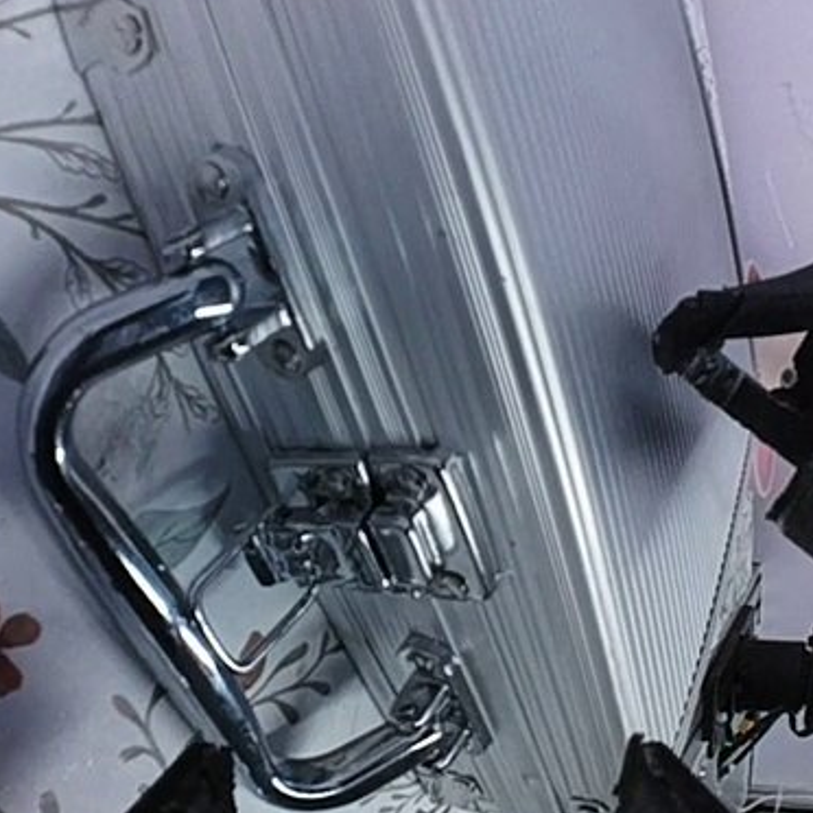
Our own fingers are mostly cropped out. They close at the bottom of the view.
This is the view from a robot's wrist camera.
How far ahead of your fingertips is the silver aluminium briefcase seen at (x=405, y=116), counting only the way the gripper faces in cm? Answer: About 3.0 centimeters
The silver aluminium briefcase - up or down from the tool axis in the wrist image? Answer: Up
What lateral offset separates the silver aluminium briefcase from the gripper's fingertips in cm? Answer: 0.3 centimeters to the left
